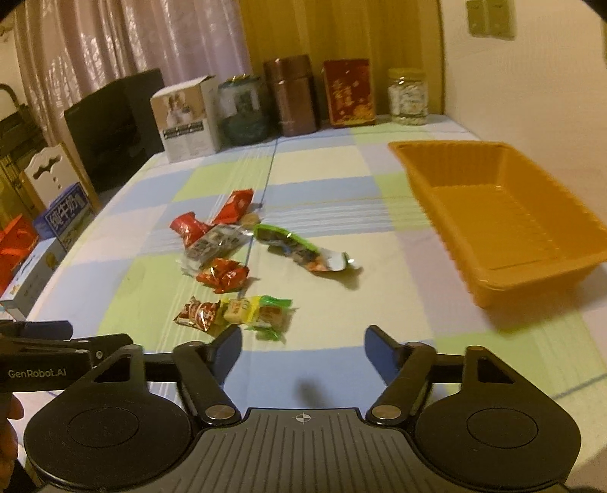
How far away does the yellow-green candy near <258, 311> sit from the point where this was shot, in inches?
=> 9.4 in.
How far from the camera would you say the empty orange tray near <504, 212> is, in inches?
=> 12.0 in.
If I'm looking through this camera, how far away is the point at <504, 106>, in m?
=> 0.375 m.
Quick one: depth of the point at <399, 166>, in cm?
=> 43.0 cm.
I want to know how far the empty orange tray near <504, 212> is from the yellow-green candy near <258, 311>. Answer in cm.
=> 33.2 cm.
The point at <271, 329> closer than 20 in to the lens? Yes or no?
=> Yes.
